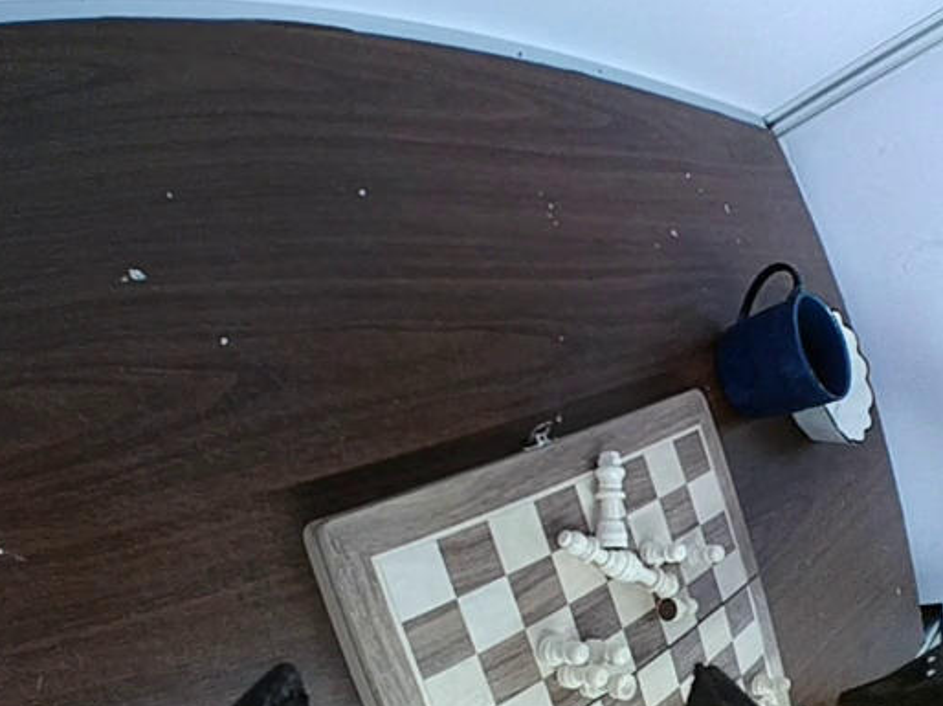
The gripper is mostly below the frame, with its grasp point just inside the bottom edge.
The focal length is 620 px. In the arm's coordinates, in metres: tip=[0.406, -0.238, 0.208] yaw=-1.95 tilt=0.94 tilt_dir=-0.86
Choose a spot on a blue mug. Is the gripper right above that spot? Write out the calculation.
Blue mug: pixel (782, 358)
Where the gripper would land: (261, 635)
Gap right in the image ≈ 0.328 m
Gap up in the image ≈ 0.187 m
Image right, in the arm's axes = (cos(yaw), sin(yaw)) = (cos(-1.95), sin(-1.95)) = (-0.370, -0.929)
Image up, in the arm's axes = (-sin(yaw), cos(yaw)) = (0.929, -0.370)
Move = gap right · image right + gap up · image up = 0.328 · (-0.370, -0.929) + 0.187 · (0.929, -0.370) = (0.052, -0.374) m
Goal = tip + move = (0.406, -0.238) + (0.052, -0.374) = (0.458, -0.612) m
Length of the move = √(0.052² + (-0.374)²) = 0.378 m
Lined up (within 0.02 m)? 0.378 ≥ 0.02, so no
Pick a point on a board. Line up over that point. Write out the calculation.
Board: pixel (444, 578)
Where the gripper would land: (261, 635)
Gap right in the image ≈ 0.080 m
Gap up in the image ≈ 0.032 m
Image right, in the arm's axes = (cos(yaw), sin(yaw)) = (cos(-1.95), sin(-1.95)) = (-0.370, -0.929)
Image up, in the arm's axes = (-sin(yaw), cos(yaw)) = (0.929, -0.370)
Move = gap right · image right + gap up · image up = 0.080 · (-0.370, -0.929) + 0.032 · (0.929, -0.370) = (0.000, -0.086) m
Goal = tip + move = (0.406, -0.238) + (0.000, -0.086) = (0.406, -0.324) m
Length of the move = √(0.000² + (-0.086)²) = 0.086 m
Lined up already (within 0.02 m)? 0.086 ≥ 0.02, so no
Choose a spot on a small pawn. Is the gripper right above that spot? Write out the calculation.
Small pawn: pixel (554, 651)
Where the gripper would land: (261, 635)
Gap right in the image ≈ 0.144 m
Gap up in the image ≈ -0.005 m
Image right, in the arm's axes = (cos(yaw), sin(yaw)) = (cos(-1.95), sin(-1.95)) = (-0.370, -0.929)
Image up, in the arm's axes = (-sin(yaw), cos(yaw)) = (0.929, -0.370)
Move = gap right · image right + gap up · image up = 0.144 · (-0.370, -0.929) + (-0.005) · (0.929, -0.370) = (-0.058, -0.132) m
Goal = tip + move = (0.406, -0.238) + (-0.058, -0.132) = (0.348, -0.370) m
Length of the move = √((-0.058)² + (-0.132)²) = 0.144 m
Lined up (within 0.02 m)? 0.144 ≥ 0.02, so no
